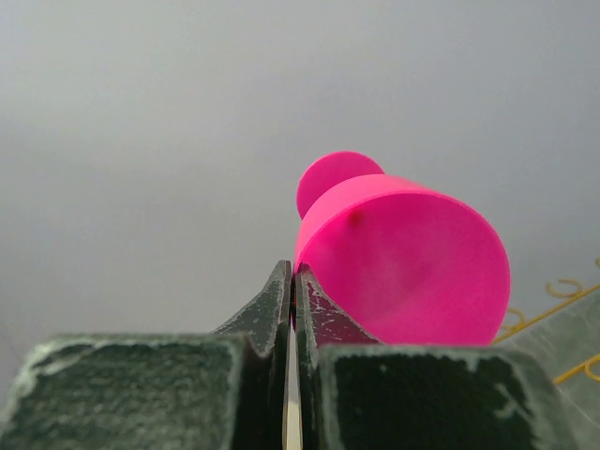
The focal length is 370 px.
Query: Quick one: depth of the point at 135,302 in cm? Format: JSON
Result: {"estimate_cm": 57.8}
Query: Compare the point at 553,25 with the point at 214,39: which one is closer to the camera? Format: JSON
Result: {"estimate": "point at 214,39"}
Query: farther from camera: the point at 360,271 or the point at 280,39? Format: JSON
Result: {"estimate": "point at 280,39"}
